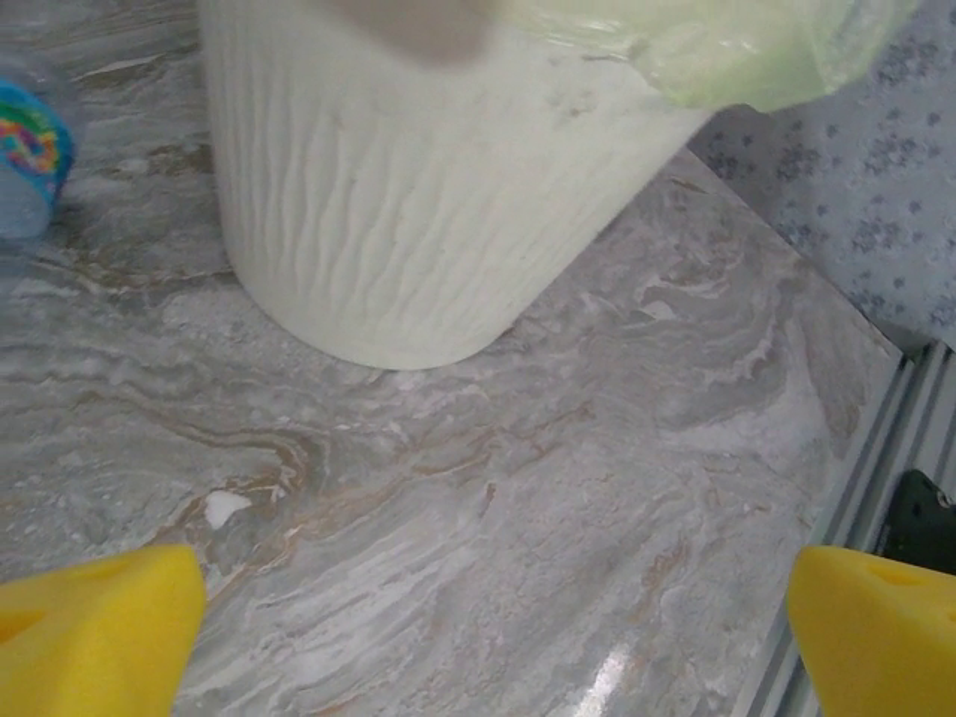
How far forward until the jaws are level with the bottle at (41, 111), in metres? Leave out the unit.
0.260
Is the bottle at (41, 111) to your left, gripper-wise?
Yep
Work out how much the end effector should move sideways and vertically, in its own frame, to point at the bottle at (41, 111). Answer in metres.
0.238 left / 0.058 up
